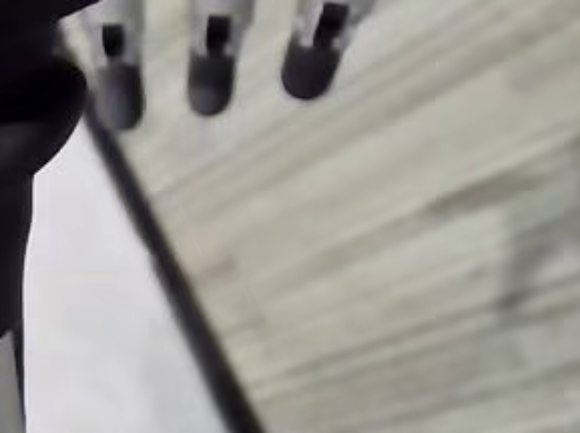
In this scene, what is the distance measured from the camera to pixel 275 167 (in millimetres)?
658

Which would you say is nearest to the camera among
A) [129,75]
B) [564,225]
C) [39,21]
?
[39,21]

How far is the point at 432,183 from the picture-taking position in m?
0.60

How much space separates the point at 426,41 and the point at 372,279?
23.3cm

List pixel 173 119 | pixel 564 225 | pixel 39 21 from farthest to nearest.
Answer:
pixel 173 119, pixel 564 225, pixel 39 21

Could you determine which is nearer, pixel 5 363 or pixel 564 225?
pixel 5 363

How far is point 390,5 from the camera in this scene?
0.59 metres

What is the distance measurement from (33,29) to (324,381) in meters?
0.65

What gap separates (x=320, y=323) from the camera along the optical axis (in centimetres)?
66.4

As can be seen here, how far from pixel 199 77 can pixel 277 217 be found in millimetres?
473

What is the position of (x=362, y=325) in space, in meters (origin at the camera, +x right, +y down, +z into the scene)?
(0.069, 0.109, 0.644)

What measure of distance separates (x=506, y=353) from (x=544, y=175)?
161mm

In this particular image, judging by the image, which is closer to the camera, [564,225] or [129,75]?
[129,75]

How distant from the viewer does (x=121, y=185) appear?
71.9 centimetres

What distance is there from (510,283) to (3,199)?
575 mm

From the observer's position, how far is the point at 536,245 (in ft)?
1.88

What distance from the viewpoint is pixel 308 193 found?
2.128ft

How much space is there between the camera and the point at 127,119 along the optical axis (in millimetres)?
173

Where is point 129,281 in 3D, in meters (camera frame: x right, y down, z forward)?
(-0.176, 0.073, 0.655)

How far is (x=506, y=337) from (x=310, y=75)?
18.51 inches

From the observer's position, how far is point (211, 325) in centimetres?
72.1

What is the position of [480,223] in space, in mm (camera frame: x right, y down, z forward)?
(165, 5, 588)

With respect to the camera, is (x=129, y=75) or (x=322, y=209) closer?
(x=129, y=75)
